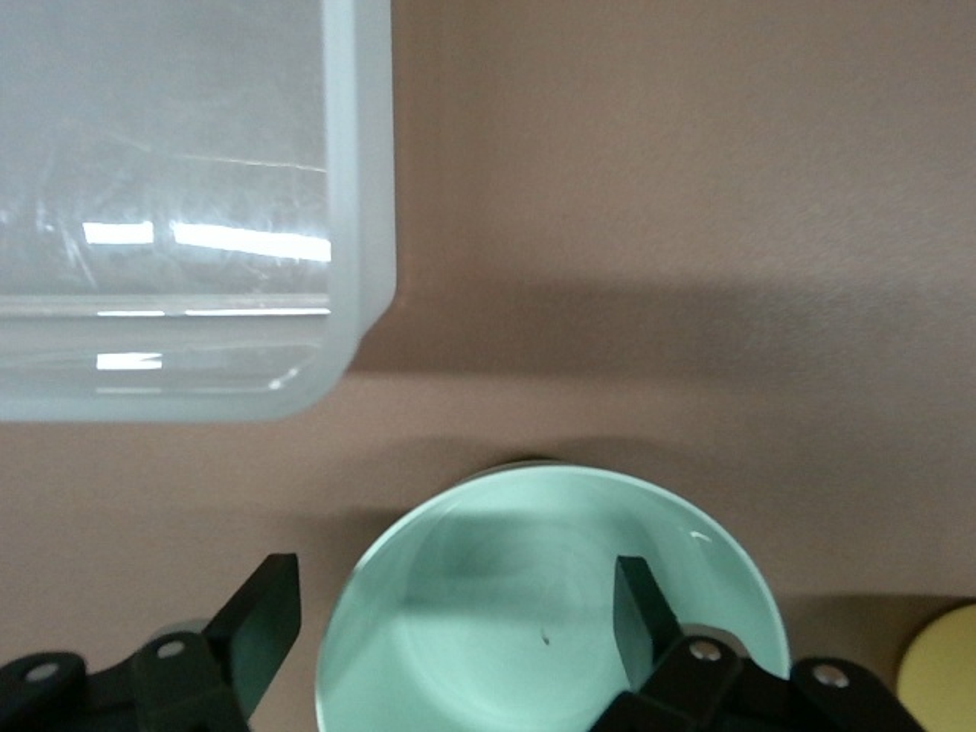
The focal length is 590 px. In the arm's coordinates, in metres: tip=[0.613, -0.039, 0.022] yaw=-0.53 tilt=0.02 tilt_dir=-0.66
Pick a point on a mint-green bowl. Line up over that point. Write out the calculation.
Mint-green bowl: at (473, 621)
Spot straight below the gripper: (458, 564)
Offset right in the image ≈ 0.004 m
Offset up in the image ≈ -0.020 m
Image right, in the arm's axes = (cos(yaw), sin(yaw)) = (cos(-0.53), sin(-0.53)) = (0.863, -0.506)
Image up, in the arm's axes = (-sin(yaw), cos(yaw)) = (0.506, 0.863)
Move = offset right · image right + offset up · image up = 0.004 · (0.863, -0.506) + (-0.020) · (0.506, 0.863) = (-0.007, -0.019) m
Target = tip + move = (0.613, -0.039) + (-0.007, -0.019) = (0.606, -0.058) m
Length of the move = √((-0.007)² + (-0.019)²) = 0.02025 m
Lined up to begin with (within 0.02 m)? 0.02025 ≥ 0.02, so no
